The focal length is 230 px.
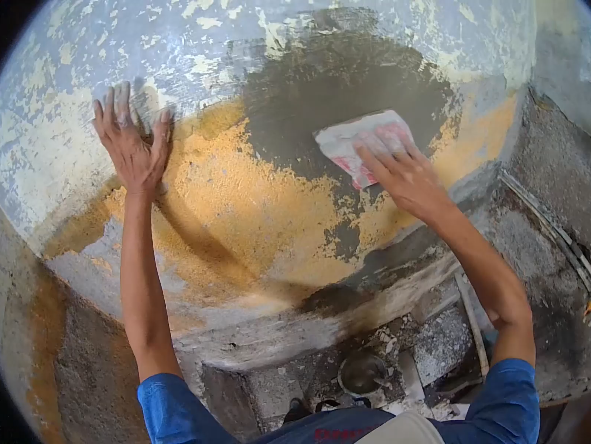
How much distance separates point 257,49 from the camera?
259mm

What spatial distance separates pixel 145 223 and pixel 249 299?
49.9 cm

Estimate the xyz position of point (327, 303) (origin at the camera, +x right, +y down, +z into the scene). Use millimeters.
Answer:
(122, 320, 847)

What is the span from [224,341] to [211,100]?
2.970ft

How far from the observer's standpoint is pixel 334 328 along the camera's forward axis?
1027mm

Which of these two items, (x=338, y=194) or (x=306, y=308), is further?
(x=306, y=308)

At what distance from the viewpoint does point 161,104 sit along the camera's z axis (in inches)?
10.78

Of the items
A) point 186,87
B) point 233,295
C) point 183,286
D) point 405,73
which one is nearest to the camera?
point 186,87

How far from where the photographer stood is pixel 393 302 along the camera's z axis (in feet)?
3.432

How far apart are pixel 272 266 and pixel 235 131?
393 millimetres

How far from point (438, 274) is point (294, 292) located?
2.594 feet

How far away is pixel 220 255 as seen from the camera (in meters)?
0.542

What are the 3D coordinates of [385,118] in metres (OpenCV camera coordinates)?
(0.162, -0.193, 0.366)

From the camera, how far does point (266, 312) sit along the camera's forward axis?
83.6 centimetres

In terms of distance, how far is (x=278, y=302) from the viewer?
0.805 m

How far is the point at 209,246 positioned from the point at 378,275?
2.211ft

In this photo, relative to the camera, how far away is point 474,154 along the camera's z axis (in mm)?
520

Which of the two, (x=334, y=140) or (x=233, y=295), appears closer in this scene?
(x=334, y=140)

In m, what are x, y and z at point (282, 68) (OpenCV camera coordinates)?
(-0.025, -0.234, 0.291)

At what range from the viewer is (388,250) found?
0.762 meters

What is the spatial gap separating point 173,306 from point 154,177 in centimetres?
51.3

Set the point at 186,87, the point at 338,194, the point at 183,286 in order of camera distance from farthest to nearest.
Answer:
the point at 183,286
the point at 338,194
the point at 186,87

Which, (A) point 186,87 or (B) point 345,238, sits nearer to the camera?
(A) point 186,87
